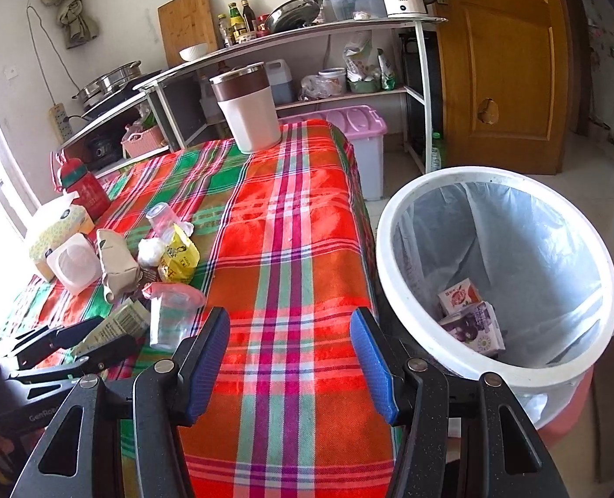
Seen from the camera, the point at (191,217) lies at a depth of 11.4 in.
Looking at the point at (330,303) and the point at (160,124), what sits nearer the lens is the point at (330,303).
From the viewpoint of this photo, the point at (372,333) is 3.9 in away.
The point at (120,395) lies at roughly 2.4 in from the camera.
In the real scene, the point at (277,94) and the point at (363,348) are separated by 49.2 in, point to point.
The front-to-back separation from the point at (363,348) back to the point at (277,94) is 39.0 in.
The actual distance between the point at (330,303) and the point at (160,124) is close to 42.5 in.
